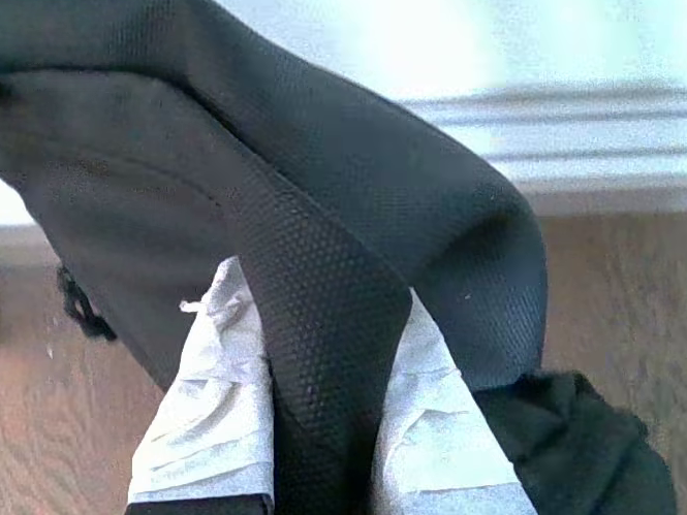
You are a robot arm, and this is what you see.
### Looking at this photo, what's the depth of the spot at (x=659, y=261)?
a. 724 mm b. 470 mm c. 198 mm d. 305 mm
a. 724 mm

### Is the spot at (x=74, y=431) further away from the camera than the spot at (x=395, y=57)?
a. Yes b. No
b. No

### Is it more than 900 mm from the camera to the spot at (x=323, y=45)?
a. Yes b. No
b. No

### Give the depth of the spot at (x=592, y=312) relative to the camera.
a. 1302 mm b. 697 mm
b. 697 mm

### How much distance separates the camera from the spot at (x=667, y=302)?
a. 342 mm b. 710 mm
b. 710 mm

